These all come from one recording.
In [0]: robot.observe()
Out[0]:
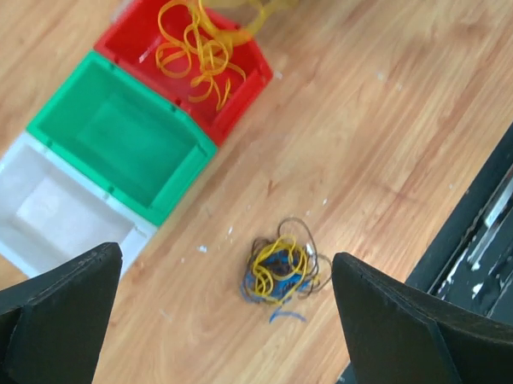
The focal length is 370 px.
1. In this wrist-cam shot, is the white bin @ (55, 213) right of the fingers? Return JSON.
{"value": false}
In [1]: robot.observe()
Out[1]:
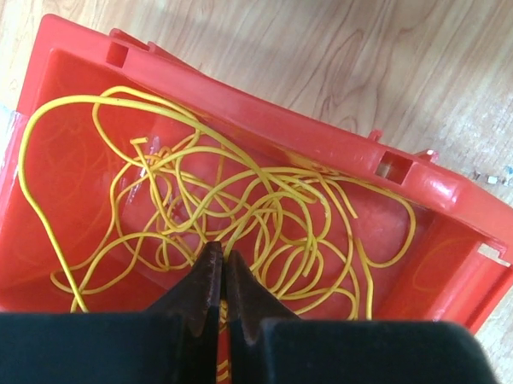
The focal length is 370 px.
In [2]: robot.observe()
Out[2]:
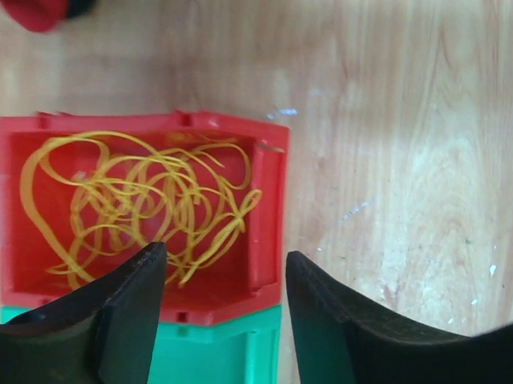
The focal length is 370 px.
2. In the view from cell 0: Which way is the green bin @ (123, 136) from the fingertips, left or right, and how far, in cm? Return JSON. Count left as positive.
{"left_cm": 14.2}
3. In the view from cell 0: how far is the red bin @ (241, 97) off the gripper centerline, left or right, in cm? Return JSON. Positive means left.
{"left_cm": -1.3}
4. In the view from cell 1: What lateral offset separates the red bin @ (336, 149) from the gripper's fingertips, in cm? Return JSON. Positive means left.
{"left_cm": -2.9}
